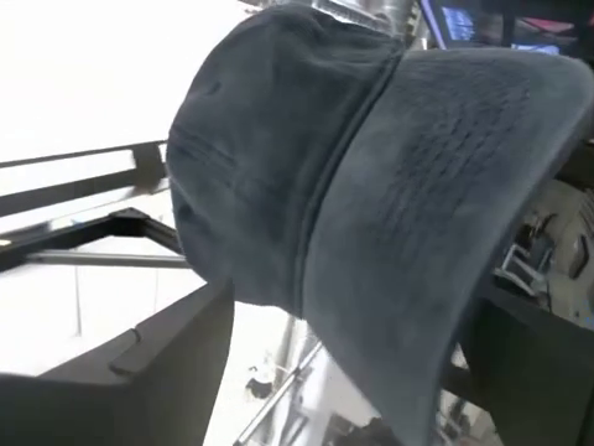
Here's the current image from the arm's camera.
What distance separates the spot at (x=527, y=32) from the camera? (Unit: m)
Somewhere near 0.850 metres.
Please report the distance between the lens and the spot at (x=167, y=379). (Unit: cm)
I'd estimate 6.6 centimetres.
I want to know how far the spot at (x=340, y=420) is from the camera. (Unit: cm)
Roughly 487.1 centimetres from the viewpoint.
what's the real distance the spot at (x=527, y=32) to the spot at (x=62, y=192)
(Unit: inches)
My estimate is 52.3 inches.
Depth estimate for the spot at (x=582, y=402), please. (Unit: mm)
Around 61 millimetres.
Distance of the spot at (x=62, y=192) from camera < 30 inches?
no
